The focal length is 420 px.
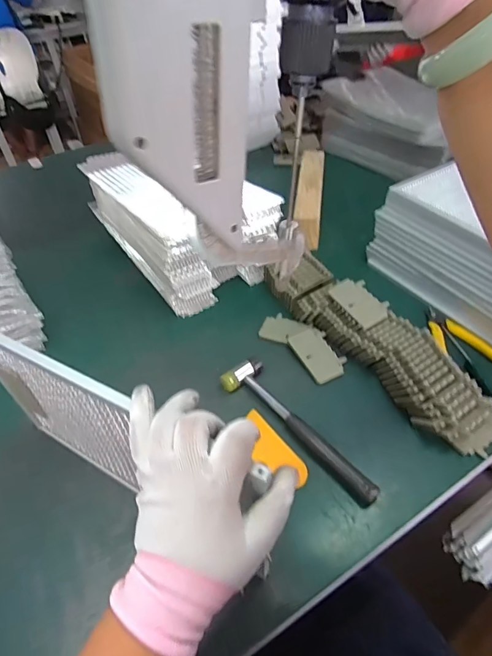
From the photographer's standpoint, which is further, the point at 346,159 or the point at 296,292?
the point at 346,159

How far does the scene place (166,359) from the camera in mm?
615

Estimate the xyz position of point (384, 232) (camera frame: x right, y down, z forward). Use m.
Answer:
(0.228, -0.158, 0.697)

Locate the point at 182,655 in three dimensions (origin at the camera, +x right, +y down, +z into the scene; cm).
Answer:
(-3.8, 19.5, 25.3)

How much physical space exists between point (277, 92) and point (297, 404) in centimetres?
82.5

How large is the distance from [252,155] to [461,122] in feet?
3.064

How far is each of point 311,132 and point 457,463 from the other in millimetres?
896

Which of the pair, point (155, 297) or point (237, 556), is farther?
point (155, 297)

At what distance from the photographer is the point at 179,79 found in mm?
178

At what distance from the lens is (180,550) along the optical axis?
26.3 cm

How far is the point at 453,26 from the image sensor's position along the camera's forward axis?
7.23 inches

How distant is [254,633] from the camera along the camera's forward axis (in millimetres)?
401

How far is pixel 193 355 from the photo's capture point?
2.044ft

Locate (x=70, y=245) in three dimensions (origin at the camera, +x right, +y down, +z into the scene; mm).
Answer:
(-361, -170, 874)

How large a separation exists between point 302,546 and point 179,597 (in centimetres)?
22.2

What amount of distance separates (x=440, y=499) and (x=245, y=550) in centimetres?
29.8

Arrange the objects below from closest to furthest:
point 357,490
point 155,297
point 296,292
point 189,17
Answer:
point 189,17
point 357,490
point 296,292
point 155,297

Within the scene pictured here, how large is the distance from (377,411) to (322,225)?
0.428 meters

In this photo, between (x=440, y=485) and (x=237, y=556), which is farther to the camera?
(x=440, y=485)

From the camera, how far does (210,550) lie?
0.864 feet

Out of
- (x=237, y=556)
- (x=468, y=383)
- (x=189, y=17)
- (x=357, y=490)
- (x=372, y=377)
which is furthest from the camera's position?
(x=372, y=377)

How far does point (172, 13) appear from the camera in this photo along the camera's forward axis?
16.2 centimetres

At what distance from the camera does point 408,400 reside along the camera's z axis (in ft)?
1.705
